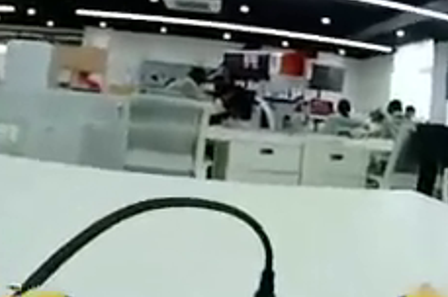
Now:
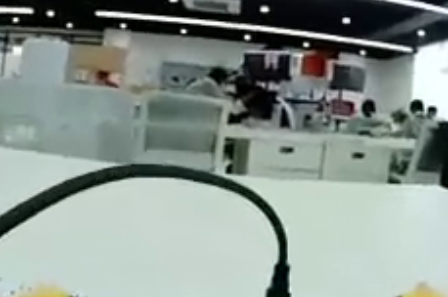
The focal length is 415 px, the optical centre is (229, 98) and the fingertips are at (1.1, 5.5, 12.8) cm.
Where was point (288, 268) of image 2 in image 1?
[273, 273]
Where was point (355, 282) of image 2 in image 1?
[336, 284]
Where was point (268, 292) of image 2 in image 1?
[257, 294]
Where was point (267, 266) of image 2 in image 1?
[254, 272]
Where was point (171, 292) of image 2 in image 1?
[164, 292]
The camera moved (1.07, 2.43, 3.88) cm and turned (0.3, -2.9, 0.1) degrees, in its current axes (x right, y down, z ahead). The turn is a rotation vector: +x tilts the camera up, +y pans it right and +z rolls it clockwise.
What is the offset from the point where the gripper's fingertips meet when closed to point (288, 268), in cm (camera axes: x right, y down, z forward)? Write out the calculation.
Same point in image 1: (273, 273)
Lens distortion: too large to triangulate
Estimated depth ≈ 24.8 cm
Right of the camera ≈ 3.8 cm
Down from the camera ≈ 10.9 cm
Offset = (right, down, depth) − fingertips = (3.8, 10.9, 24.8) − (1.1, 5.5, 12.8) = (2.7, 5.4, 12.0) cm
Between the fingers? no
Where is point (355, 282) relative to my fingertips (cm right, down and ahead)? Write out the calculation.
Same point in image 1: (336, 284)
Lens distortion: too large to triangulate
Estimated depth ≈ 33.3 cm
Right of the camera ≈ 11.2 cm
Down from the camera ≈ 16.5 cm
Offset = (right, down, depth) − fingertips = (11.2, 16.5, 33.3) − (1.1, 5.5, 12.8) = (10.1, 11.0, 20.5) cm
Between the fingers? no
